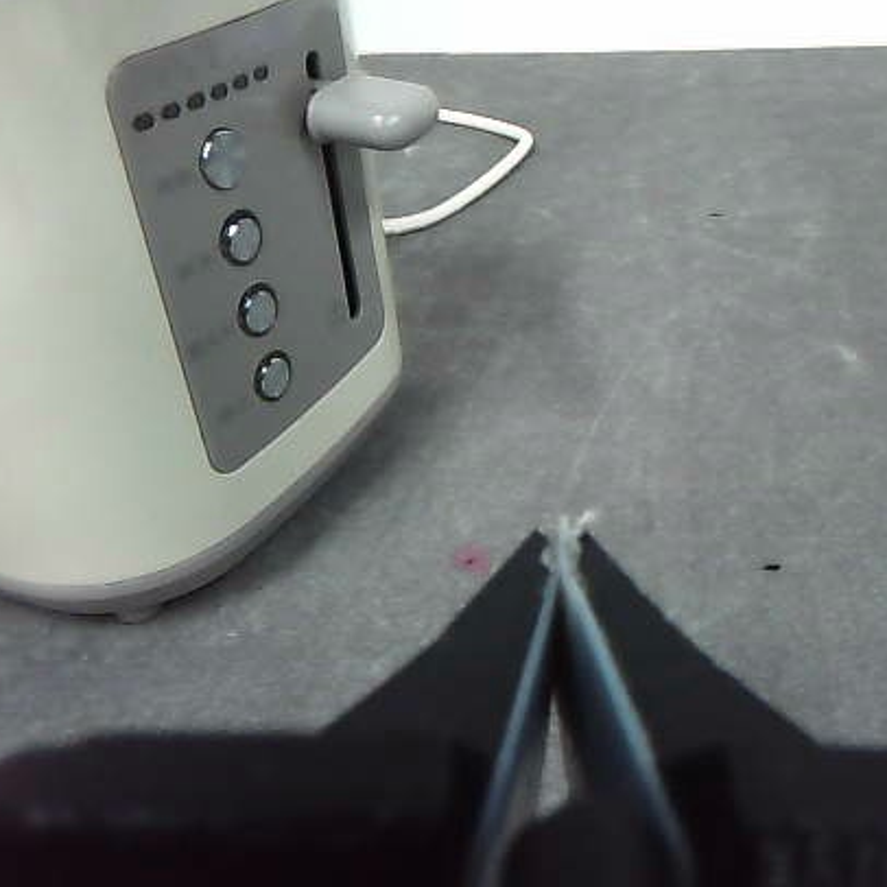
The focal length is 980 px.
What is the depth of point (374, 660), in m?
0.267
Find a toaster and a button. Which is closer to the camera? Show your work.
Toaster: pixel (99, 254), depth ≈ 21.4 cm
Button: pixel (221, 160), depth ≈ 23.6 cm
Depths: 21.4 < 23.6
Answer: toaster
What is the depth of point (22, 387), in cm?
22.0
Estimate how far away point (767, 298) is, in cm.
42.5
